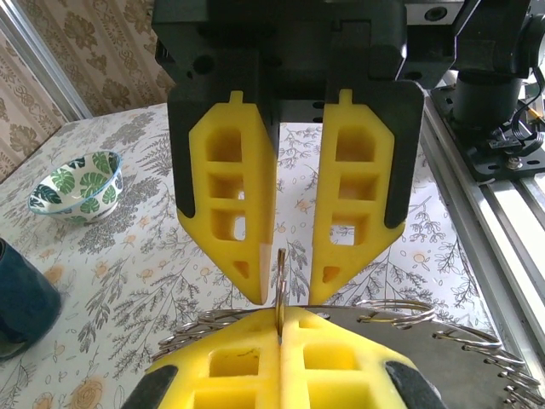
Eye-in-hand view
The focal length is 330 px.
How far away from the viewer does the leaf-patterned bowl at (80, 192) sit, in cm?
roughly 47.1 cm
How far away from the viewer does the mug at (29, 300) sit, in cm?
roughly 30.4 cm
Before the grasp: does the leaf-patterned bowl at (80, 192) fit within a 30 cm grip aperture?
yes
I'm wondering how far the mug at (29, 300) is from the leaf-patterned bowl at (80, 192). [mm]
roughly 204 mm
